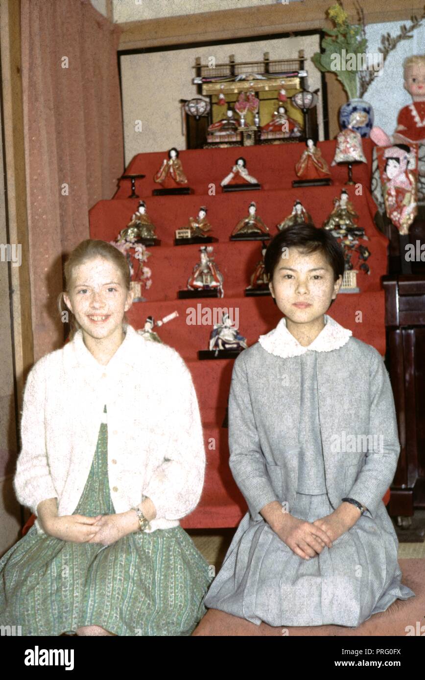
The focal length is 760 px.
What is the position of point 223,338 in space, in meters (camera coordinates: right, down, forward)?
(0.05, -0.01, 3.16)

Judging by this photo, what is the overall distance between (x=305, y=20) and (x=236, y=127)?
811 millimetres

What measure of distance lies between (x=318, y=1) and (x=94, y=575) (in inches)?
151

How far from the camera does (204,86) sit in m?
4.50

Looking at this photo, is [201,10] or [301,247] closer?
[301,247]

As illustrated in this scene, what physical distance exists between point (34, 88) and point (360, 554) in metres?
2.54

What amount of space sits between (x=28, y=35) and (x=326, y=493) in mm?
2509

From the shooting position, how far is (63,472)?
74.8 inches

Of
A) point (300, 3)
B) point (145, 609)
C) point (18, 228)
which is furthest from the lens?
point (300, 3)

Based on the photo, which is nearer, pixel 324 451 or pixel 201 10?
pixel 324 451

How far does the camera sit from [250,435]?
6.48ft

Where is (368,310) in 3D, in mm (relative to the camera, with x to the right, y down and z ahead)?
(635, -119, 3088)

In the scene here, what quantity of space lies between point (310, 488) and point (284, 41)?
3.40 metres

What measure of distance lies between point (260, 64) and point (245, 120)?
411mm

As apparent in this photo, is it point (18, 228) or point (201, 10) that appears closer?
point (18, 228)

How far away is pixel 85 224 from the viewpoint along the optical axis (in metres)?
3.82

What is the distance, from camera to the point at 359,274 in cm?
346

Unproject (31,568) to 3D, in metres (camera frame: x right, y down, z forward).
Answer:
(-0.43, 0.54, 1.79)

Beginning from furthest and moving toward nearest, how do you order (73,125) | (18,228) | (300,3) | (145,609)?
(300,3) → (73,125) → (18,228) → (145,609)

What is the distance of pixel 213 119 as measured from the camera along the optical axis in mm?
4547

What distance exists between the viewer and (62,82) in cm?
371

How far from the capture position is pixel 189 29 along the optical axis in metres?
4.65

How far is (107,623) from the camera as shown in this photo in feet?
5.51
